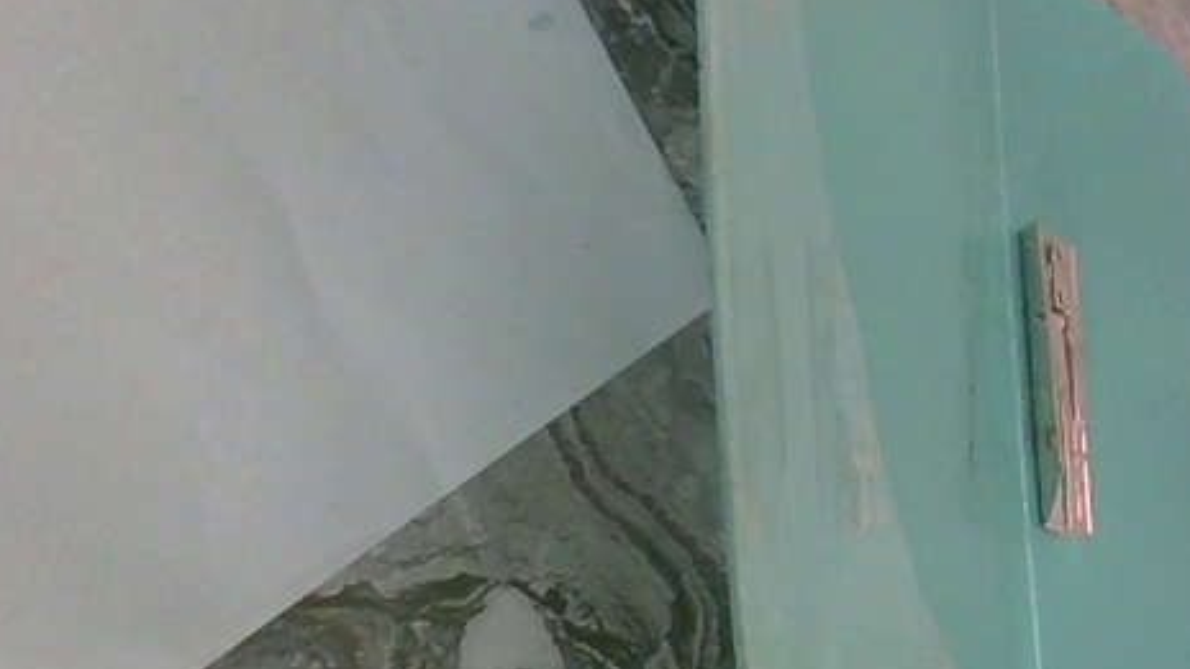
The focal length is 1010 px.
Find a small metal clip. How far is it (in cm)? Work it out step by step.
Location: (1050, 257)
Endpoints: (1048, 230), (1069, 535)
Span in pixels = sqrt((1069 - 1048)^2 + (535 - 230)^2) = 306 px
Actual span ≈ 9.5 cm
Distance = focal length * actual span / span in pixels = 1010 * 9.5 / 306 = 31.4 cm
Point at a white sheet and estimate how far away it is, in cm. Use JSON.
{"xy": [298, 206], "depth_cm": 16.9}
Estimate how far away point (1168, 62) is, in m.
0.40
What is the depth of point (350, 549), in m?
0.17
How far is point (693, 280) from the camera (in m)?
0.23
